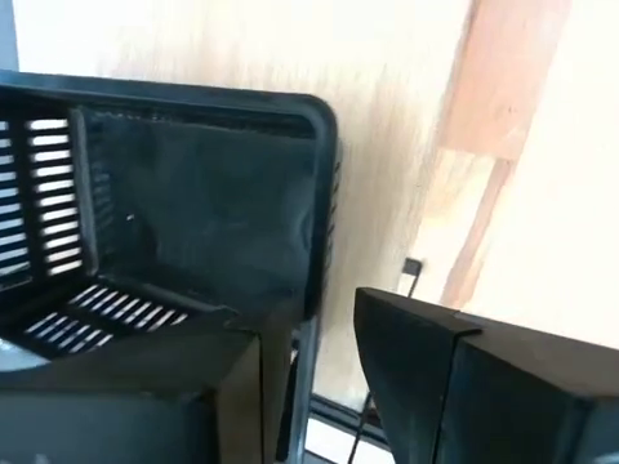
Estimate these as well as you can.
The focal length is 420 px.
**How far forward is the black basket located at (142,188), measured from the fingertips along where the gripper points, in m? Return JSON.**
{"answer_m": 0.235}

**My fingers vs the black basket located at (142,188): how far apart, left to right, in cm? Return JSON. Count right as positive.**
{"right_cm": -12.9}

